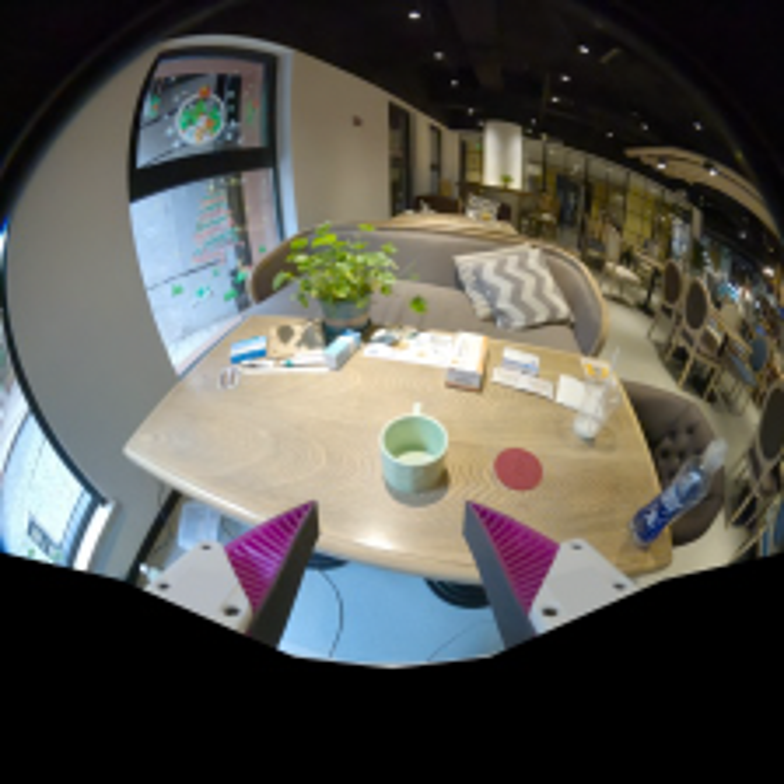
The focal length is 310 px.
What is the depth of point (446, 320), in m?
1.341
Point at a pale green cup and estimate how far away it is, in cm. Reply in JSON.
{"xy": [414, 446], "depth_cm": 50.6}
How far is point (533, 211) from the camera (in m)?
4.309
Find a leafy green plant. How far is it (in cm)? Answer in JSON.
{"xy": [334, 271], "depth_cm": 68.3}
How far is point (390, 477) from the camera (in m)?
0.447
